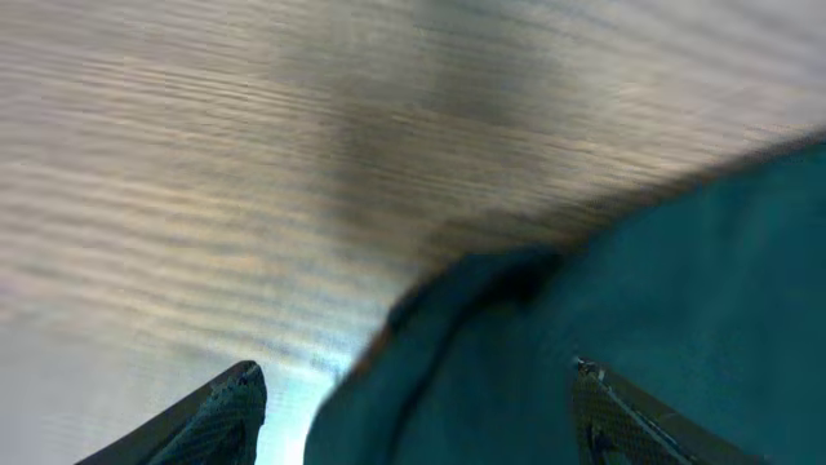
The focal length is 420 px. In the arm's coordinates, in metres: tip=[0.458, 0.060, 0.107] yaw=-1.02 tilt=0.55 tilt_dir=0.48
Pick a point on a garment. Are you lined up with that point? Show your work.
Garment: at (687, 299)
Going straight down, the gripper lands at: (403, 323)
Gap right in the picture ≈ 0.144 m
Gap up in the picture ≈ 0.013 m
Picture right, in the arm's axes = (cos(yaw), sin(yaw)) = (cos(-1.02), sin(-1.02)) = (0.523, -0.852)
Picture up, in the arm's axes = (-sin(yaw), cos(yaw)) = (0.852, 0.523)
Move = gap right · picture right + gap up · picture up = 0.144 · (0.523, -0.852) + 0.013 · (0.852, 0.523) = (0.086, -0.116) m
Goal = tip + move = (0.458, 0.060) + (0.086, -0.116) = (0.544, -0.056) m
Distance to move = √(0.086² + (-0.116)²) = 0.144 m
Lined up (within 0.02 m)? 0.144 ≥ 0.02, so no
